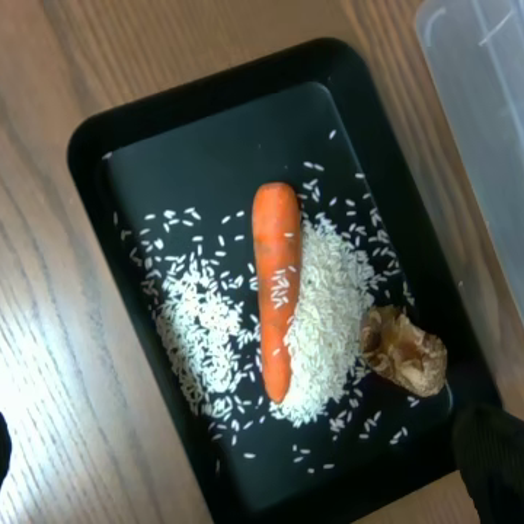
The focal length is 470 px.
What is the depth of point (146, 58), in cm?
30.8
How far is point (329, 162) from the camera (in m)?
0.32
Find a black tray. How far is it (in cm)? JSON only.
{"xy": [224, 136], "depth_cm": 30.9}
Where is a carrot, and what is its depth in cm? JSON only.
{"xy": [277, 213], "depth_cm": 28.7}
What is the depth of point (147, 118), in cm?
28.6
